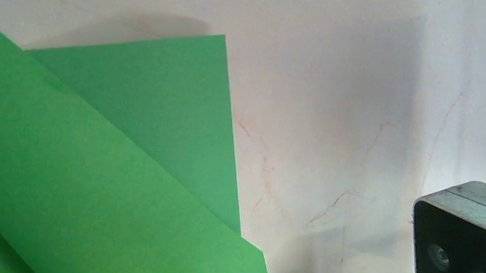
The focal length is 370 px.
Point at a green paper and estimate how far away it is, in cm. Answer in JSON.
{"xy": [122, 243], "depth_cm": 7.8}
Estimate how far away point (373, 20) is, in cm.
17.3
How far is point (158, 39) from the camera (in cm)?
8.9
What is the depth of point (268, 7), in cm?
11.7
